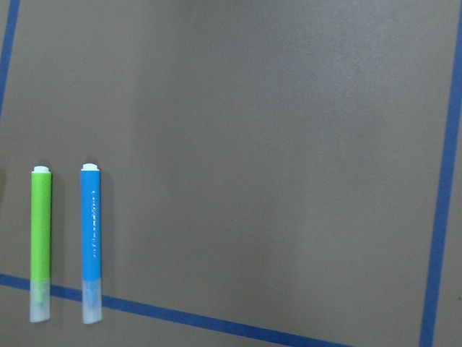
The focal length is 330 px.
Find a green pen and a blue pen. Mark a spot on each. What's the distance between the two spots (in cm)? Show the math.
Green pen: pixel (40, 176), depth: about 29.0 cm
Blue pen: pixel (89, 173), depth: about 28.6 cm
Gap in the image plane: about 4.4 cm
Depth gap = 29.0 - 28.6 = 0.4 cm
Distance = sqrt(gap in the image plane^2 + depth gap^2) = sqrt(4.4^2 + 0.4^2) = 4.4 cm
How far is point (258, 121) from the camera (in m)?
0.28
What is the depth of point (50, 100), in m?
0.31
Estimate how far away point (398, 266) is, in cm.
26.4
